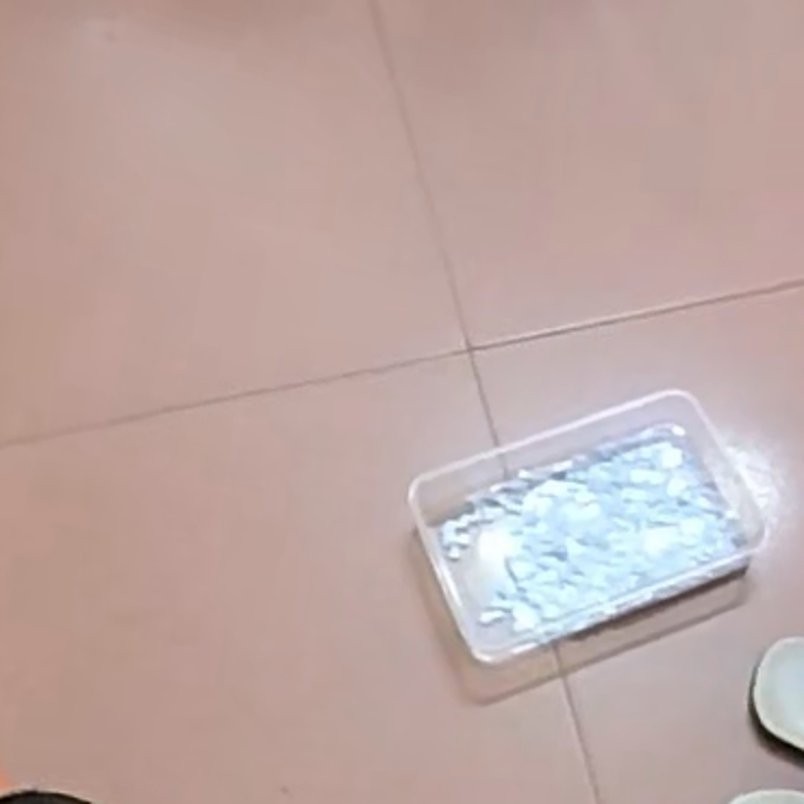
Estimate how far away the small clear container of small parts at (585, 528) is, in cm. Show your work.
Edge pixels: (435, 582), (739, 472)
True span ≈ 24.2 cm
Apparent span = √((739 − 435)² + (582 − 472)²) = 323 px
Focal length ≈ 1220 px
Depth = focal length × true span / apparent span = 1220 × 24.2 / 323 = 91.4 cm
